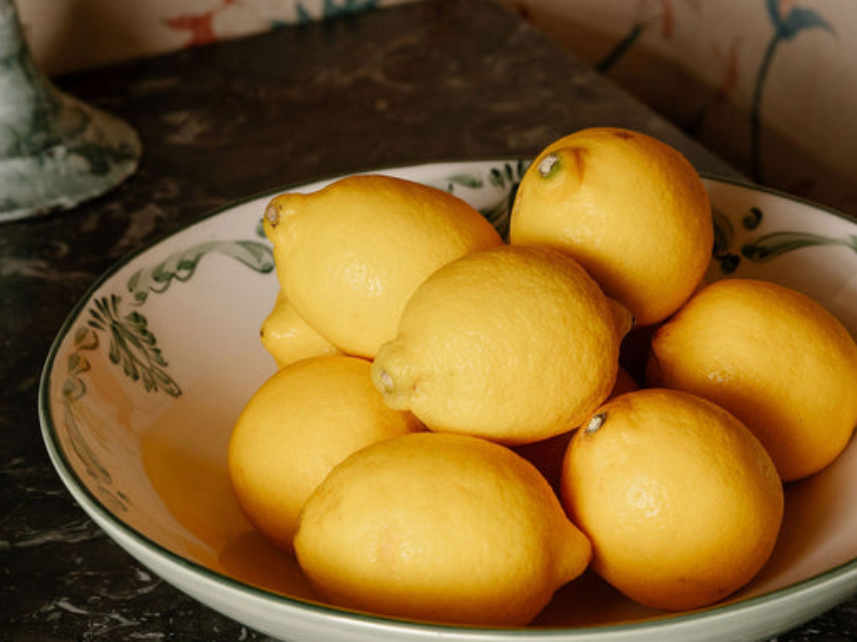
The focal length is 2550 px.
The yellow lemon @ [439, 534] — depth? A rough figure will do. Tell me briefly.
The distance between the lens and the yellow lemon @ [439, 534] is 75 cm.
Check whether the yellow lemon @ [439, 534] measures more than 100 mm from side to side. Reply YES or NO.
NO
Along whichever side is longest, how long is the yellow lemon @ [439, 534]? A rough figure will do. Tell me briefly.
The longest visible dimension of the yellow lemon @ [439, 534] is 9 cm.
